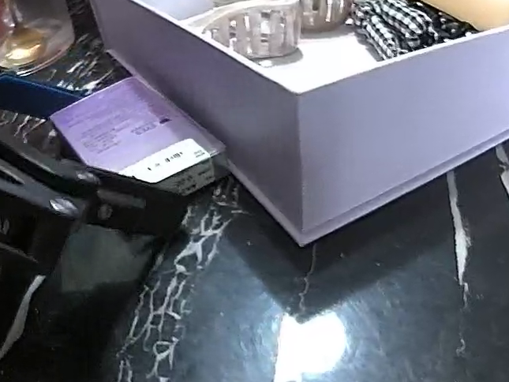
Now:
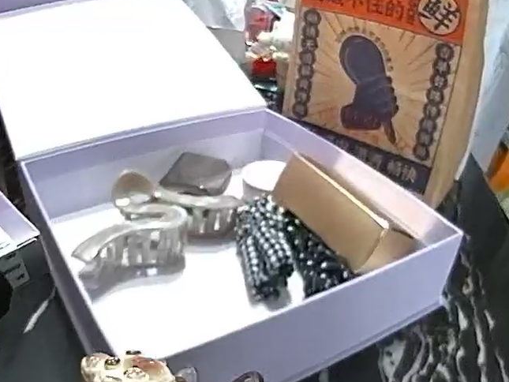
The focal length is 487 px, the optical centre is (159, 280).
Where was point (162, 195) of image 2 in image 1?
out of view
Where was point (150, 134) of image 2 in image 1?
out of view
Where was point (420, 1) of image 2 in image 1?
out of view
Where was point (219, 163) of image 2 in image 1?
out of view
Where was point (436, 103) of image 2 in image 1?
out of view
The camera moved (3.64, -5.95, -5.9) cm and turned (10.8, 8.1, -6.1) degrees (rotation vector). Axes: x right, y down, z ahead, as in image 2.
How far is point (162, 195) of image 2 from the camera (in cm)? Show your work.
Match in image 1: out of view, so can't triangulate
Depth: about 33.5 cm
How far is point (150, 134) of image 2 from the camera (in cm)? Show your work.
Match in image 1: out of view, so can't triangulate
Depth: about 37.7 cm
